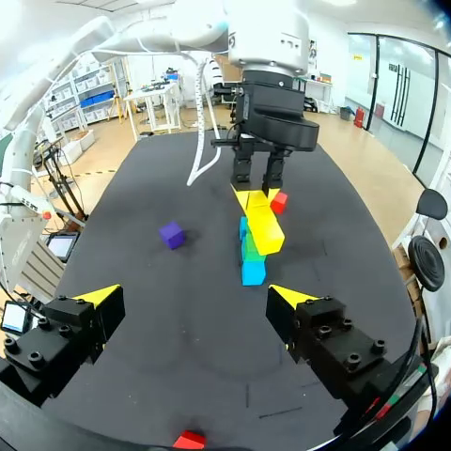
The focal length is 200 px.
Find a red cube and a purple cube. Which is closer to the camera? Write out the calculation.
Red cube: at (278, 204), depth ≈ 37.3 cm
Purple cube: at (172, 234), depth ≈ 32.9 cm
Compare the depths: 32.9 < 37.3
Closer to the camera: purple cube
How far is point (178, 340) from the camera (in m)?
0.233
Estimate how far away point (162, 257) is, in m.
0.333
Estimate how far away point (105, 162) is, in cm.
223.1
